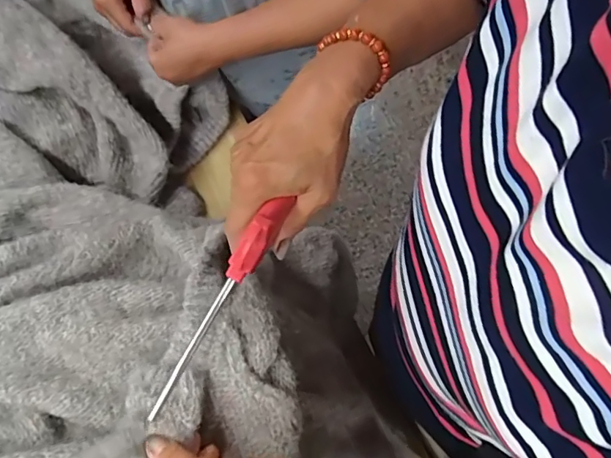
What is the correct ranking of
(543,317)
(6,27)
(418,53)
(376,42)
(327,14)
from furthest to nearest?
(6,27) → (327,14) → (418,53) → (376,42) → (543,317)

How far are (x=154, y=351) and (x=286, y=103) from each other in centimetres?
22.6

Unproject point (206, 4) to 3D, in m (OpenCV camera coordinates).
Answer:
(-0.118, -0.271, 0.603)

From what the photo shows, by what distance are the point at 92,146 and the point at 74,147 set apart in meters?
0.02

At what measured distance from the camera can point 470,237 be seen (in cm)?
28.6

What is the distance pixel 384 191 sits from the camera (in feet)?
5.01

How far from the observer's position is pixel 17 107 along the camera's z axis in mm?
630

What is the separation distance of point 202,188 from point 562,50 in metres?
0.55

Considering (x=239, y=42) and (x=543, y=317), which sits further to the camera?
(x=239, y=42)

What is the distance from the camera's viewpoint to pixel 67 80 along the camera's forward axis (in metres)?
0.62

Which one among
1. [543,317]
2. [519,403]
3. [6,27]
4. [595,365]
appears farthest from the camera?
[6,27]

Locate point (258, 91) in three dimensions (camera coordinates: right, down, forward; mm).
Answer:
(-69, -200, 732)

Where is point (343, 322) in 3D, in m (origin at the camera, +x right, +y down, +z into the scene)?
(0.044, 0.108, 0.580)

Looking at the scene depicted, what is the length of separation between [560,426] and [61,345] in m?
0.36

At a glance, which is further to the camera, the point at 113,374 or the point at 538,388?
the point at 113,374

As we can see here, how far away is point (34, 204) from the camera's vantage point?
57.7cm

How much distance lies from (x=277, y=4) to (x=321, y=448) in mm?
458

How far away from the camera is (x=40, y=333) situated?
0.41m

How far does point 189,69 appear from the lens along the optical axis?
606 mm

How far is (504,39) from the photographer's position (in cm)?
26.3

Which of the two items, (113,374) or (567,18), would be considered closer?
(567,18)

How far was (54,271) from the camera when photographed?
432 millimetres

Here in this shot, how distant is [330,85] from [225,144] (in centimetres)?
41.7
